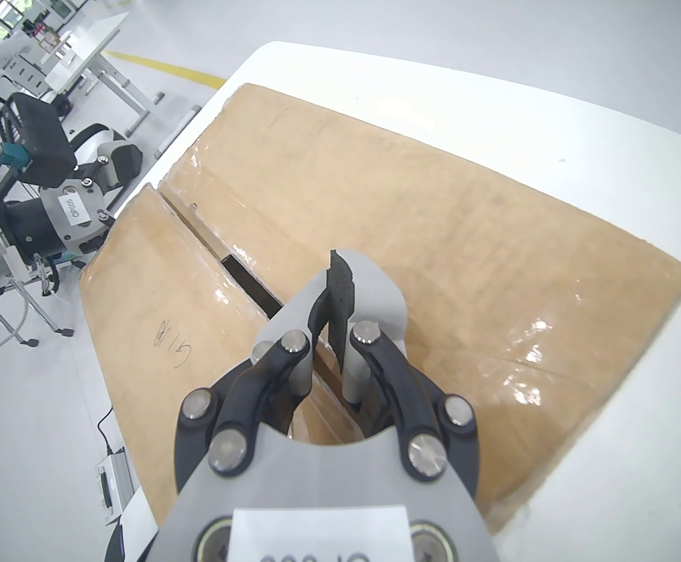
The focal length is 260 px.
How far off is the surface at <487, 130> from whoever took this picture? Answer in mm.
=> 302
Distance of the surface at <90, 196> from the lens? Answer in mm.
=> 250
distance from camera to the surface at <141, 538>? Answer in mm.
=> 571
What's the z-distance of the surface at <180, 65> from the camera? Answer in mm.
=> 2069
